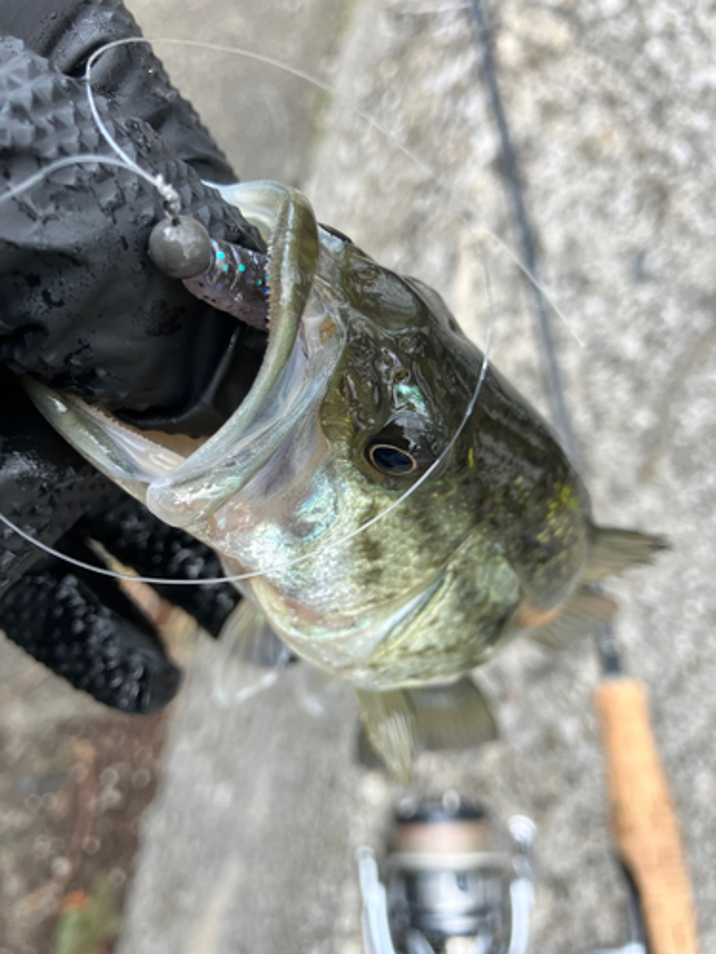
(1) Grasp planning: width of the black bass fish? Answer in a sentence.
Solution: The real-world width of the black bass fish is close to 7.0 centimetres.
(2) Tell me how wide the fishing lure is. Tell me briefly.
Solution: Measured across, the fishing lure comes to 1.1 centimetres.
(3) Who is nearer to the camera, the fishing lure or the black bass fish? Answer in a sentence.
Solution: Looking at the fishing lure and the black bass fish, the camera sits closer to the fishing lure.
